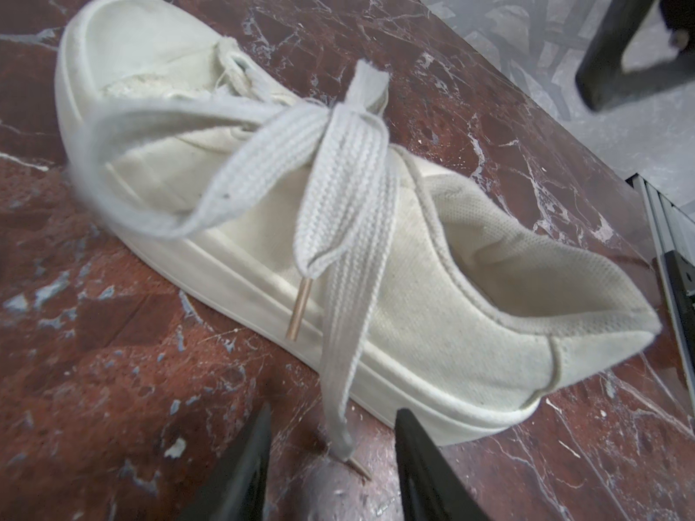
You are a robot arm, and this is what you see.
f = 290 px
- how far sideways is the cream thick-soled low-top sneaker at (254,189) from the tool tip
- left: 16 mm
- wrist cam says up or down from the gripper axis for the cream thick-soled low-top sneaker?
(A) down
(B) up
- B
